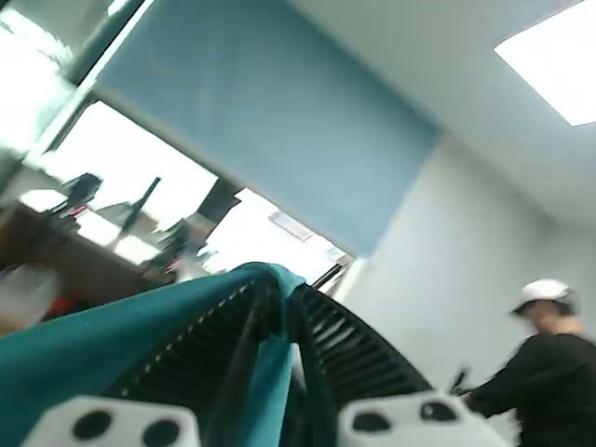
The scene depth at the point at 111,184 is two hundred thirty centimetres.
The depth of the point at 452,363 is two hundred ninety-six centimetres.
The point at 327,253 lies at roughly two hundred seventy-one centimetres from the camera.
Looking through the camera, the point at 303,198 is about two hundred fifty-six centimetres away.
Straight-line distance, the point at 327,253 to the point at 215,84: one hundred twenty-two centimetres.
From where the picture was taken, the point at 361,196 is about two hundred sixty-eight centimetres away.
The camera is separated from the point at 215,84 by two hundred thirty-seven centimetres.
